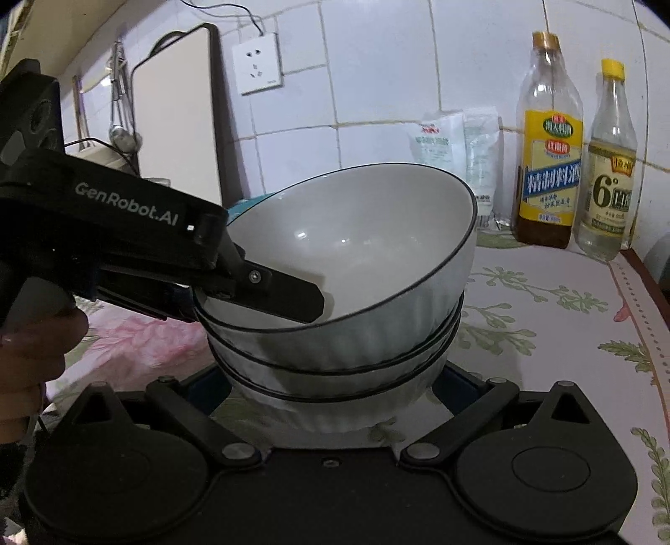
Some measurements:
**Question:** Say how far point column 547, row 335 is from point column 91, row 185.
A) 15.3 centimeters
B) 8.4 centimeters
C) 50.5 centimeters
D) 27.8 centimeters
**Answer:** D)

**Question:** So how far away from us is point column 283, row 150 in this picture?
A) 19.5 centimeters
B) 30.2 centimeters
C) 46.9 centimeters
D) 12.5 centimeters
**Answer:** C)

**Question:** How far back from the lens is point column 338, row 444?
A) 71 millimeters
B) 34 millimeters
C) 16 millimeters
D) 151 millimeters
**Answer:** D)

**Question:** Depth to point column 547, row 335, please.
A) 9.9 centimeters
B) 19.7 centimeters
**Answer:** B)

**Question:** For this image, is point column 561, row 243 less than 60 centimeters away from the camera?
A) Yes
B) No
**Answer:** A)

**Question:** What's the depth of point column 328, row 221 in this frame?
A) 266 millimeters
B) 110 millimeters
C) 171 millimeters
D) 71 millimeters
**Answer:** C)

